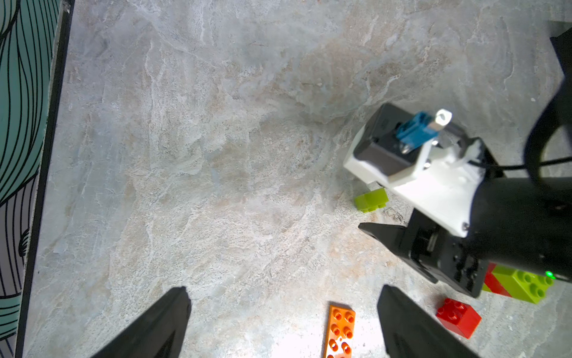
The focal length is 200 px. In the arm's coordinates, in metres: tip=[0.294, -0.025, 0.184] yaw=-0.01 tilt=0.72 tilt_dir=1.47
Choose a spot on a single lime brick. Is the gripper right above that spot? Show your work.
Single lime brick: pixel (371, 199)
Where the gripper would land: (271, 257)
Error right in the image ≈ 0.136 m
Error up in the image ≈ 0.070 m
Image right, in the arm's axes = (cos(yaw), sin(yaw)) = (cos(-0.01), sin(-0.01)) = (1.000, -0.010)
Image up, in the arm's axes = (-sin(yaw), cos(yaw)) = (0.010, 1.000)
Move = error right × image right + error up × image up = 0.136 × (1.000, -0.010) + 0.070 × (0.010, 1.000) = (0.137, 0.069) m
Target = tip + move = (0.294, -0.025) + (0.137, 0.069) = (0.431, 0.044) m
Length of the move = √(0.137² + 0.069²) = 0.153 m
Lined up (within 0.02 m)? 0.153 ≥ 0.02, so no
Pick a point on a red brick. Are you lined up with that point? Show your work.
Red brick: pixel (459, 316)
Where the gripper would land: (271, 257)
Error right in the image ≈ 0.236 m
Error up in the image ≈ -0.067 m
Image right, in the arm's axes = (cos(yaw), sin(yaw)) = (cos(-0.01), sin(-0.01)) = (1.000, -0.010)
Image up, in the arm's axes = (-sin(yaw), cos(yaw)) = (0.010, 1.000)
Move = error right × image right + error up × image up = 0.236 × (1.000, -0.010) + (-0.067) × (0.010, 1.000) = (0.235, -0.069) m
Target = tip + move = (0.294, -0.025) + (0.235, -0.069) = (0.529, -0.094) m
Length of the move = √(0.235² + (-0.069)²) = 0.245 m
Lined up (within 0.02 m)? 0.245 ≥ 0.02, so no
